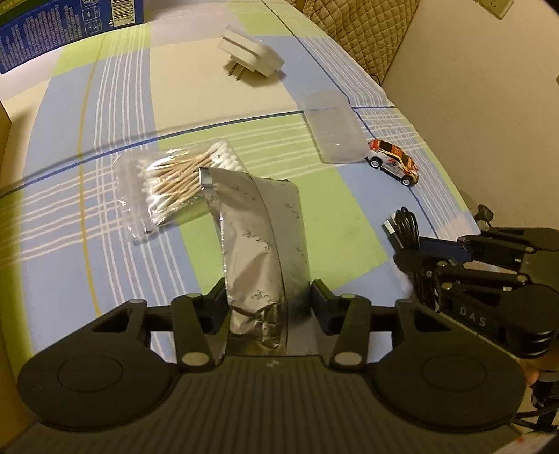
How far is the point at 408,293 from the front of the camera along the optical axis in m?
0.197

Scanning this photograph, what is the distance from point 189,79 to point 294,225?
215 millimetres

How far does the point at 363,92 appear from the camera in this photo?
308 millimetres

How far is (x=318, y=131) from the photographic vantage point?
9.89 inches

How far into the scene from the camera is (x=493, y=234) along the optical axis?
155 mm

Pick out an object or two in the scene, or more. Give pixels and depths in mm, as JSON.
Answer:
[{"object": "crinkled silver foil pouch", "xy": [259, 238], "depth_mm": 124}]

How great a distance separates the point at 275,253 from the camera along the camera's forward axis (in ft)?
0.409

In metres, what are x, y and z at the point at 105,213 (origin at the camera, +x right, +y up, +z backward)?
(-0.128, 0.006, -0.171)

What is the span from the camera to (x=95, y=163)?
0.605 feet

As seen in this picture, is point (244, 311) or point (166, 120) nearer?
point (244, 311)

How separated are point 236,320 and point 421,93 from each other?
89.3 centimetres

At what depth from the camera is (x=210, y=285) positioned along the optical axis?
16.9 centimetres

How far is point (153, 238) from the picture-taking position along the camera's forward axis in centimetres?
17.3

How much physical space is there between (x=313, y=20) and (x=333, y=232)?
1.940ft

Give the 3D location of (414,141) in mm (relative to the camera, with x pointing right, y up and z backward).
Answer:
(183, 102, -291)

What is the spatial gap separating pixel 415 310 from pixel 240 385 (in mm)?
67

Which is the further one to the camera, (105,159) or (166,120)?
(166,120)

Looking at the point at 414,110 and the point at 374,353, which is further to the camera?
the point at 414,110
